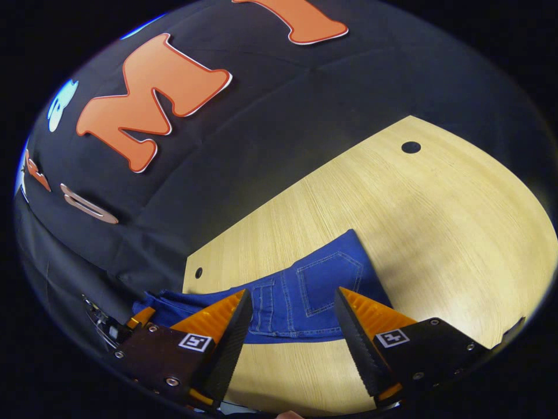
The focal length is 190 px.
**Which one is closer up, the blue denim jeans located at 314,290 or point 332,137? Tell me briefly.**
The blue denim jeans located at 314,290, I think.

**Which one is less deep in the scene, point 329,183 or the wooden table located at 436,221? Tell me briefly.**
Closer: the wooden table located at 436,221

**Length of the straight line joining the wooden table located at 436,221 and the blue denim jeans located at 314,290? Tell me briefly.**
It's about 29 centimeters.

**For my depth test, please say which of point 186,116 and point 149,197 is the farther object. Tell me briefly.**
Probably point 149,197.

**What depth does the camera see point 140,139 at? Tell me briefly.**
Close to 34 centimeters.

